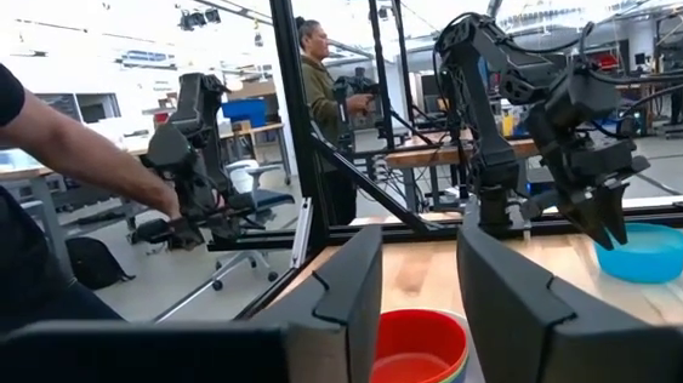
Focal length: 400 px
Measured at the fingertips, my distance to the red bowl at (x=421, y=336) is 0.296m.
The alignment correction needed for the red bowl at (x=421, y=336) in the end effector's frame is 0.022m to the right and 0.217m down.
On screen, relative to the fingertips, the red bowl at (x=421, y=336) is lower.
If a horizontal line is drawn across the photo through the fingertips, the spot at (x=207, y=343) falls below it.
